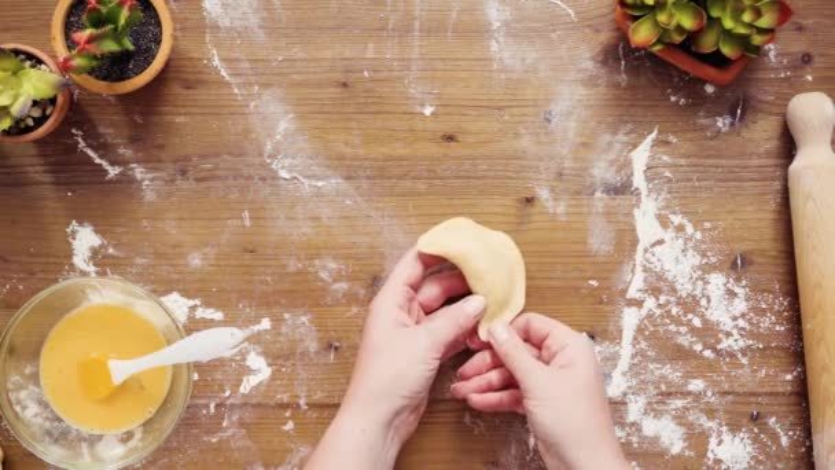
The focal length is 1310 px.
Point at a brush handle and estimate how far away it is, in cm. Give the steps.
Pixel: (181, 352)
Endpoints: (110, 373), (250, 331)
Apparent size = √((250 − 110)² + (373 − 331)²) = 146 px
Real size ≈ 11.7 cm
Distance from the camera = focal length × real size ÷ apparent size = 1310 × 11.7 ÷ 146 = 105.0 cm
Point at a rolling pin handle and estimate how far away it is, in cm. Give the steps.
Pixel: (812, 121)
Endpoints: (808, 94), (816, 154)
Apparent size = √((816 − 808)² + (154 − 94)²) = 61 px
Real size ≈ 5.1 cm
Distance from the camera = focal length × real size ÷ apparent size = 1310 × 5.1 ÷ 61 = 109.5 cm
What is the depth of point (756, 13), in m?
1.056
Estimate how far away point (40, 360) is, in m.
1.113
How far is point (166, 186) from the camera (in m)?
1.134
